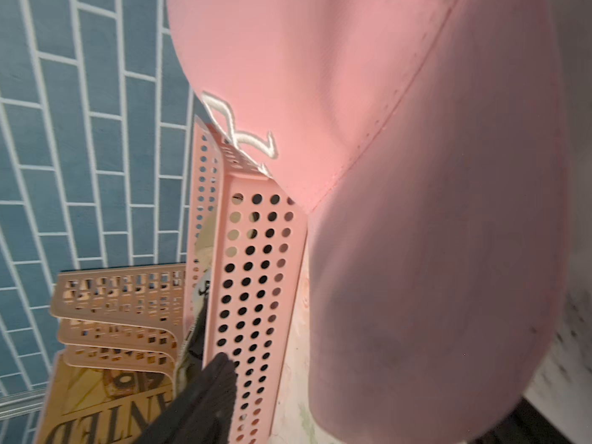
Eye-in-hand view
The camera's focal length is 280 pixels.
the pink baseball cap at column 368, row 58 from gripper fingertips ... 10 cm
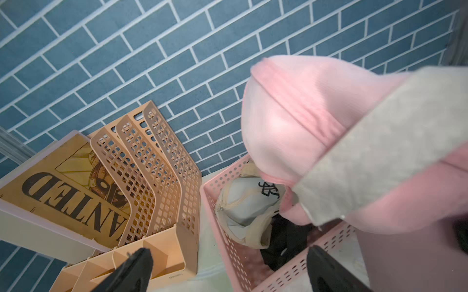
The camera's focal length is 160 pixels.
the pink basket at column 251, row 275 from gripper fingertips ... 26 cm
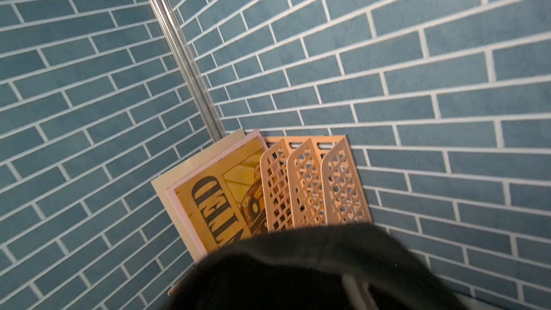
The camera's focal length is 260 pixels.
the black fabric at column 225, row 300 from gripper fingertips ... 2 cm
